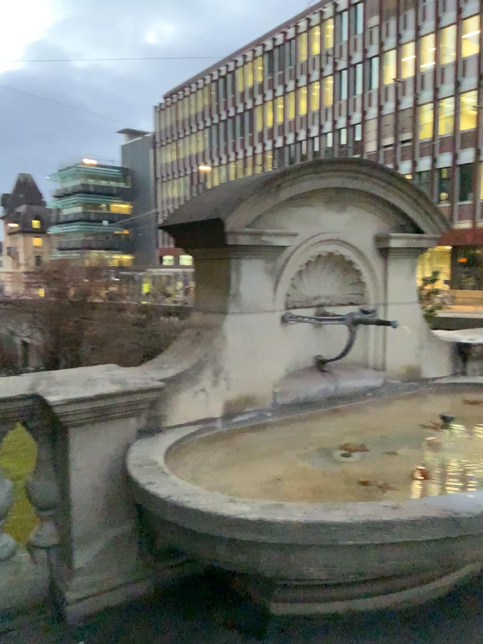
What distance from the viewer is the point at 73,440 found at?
241 centimetres

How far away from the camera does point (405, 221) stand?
352 cm

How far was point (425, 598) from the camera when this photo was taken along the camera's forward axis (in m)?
2.52

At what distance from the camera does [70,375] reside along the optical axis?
2537mm

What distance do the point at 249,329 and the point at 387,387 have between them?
1220 millimetres

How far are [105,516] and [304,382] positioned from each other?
1.37 m

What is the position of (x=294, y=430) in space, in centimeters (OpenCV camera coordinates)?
(32, 69, 322)

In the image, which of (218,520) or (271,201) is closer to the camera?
(218,520)

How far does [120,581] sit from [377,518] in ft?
4.65

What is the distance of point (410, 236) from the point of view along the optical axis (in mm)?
3559

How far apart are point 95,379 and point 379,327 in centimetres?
193

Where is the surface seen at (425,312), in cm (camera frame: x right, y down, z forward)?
(130, -2, 377)

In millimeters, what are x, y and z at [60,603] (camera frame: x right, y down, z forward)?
(-814, 1306, 2426)

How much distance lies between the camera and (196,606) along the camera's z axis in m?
2.54

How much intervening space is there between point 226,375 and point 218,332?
9.3 inches

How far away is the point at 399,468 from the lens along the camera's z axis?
3.76 meters

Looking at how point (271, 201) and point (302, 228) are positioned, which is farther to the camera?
point (302, 228)

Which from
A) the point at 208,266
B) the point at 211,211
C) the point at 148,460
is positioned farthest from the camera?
the point at 208,266

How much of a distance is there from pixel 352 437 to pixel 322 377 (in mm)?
510

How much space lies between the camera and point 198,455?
111 inches

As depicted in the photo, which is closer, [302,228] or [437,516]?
[437,516]

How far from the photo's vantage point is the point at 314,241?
321 cm

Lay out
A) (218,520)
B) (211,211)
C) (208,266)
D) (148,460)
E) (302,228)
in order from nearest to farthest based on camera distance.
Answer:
(218,520) → (148,460) → (211,211) → (208,266) → (302,228)
